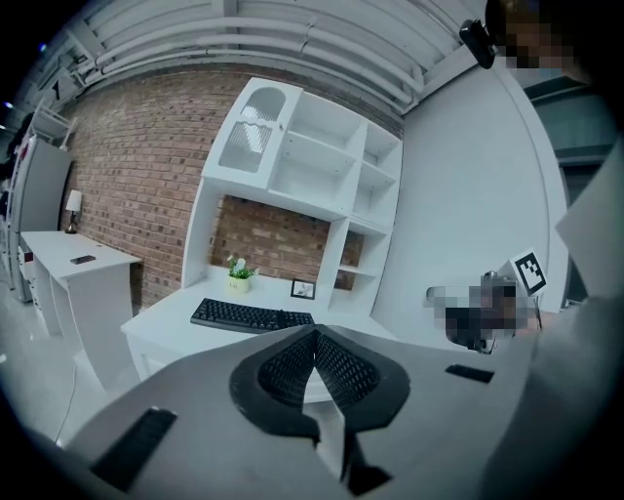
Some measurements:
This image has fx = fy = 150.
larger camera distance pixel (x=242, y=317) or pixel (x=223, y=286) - Pixel (x=223, y=286)
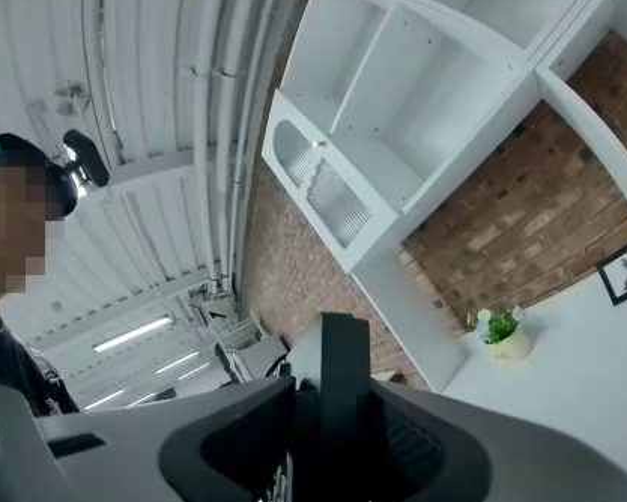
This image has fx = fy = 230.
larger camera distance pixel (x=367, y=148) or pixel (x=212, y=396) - Pixel (x=367, y=148)
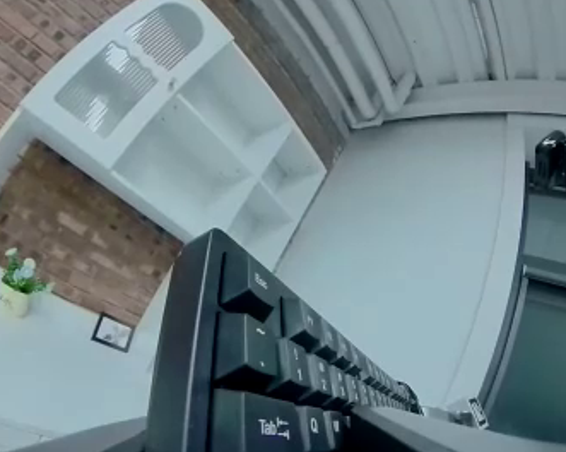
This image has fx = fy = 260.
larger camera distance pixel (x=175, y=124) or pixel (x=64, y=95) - Pixel (x=175, y=124)
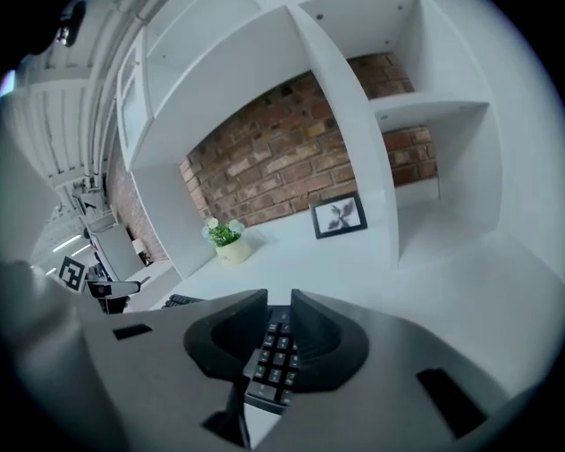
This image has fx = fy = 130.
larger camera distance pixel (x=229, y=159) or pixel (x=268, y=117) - Pixel (x=229, y=159)
